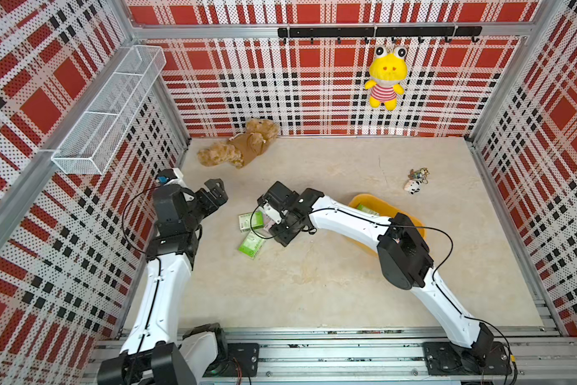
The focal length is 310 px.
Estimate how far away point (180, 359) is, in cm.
41.6
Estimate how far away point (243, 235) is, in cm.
96.2
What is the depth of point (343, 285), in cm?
87.2
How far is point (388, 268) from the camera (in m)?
0.590
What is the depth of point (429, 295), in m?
0.605
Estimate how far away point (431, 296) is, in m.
0.607
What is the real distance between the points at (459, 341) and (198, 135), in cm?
113.2
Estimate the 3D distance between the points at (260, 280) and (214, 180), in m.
0.323
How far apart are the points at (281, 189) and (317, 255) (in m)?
0.281
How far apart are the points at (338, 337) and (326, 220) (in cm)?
36.1
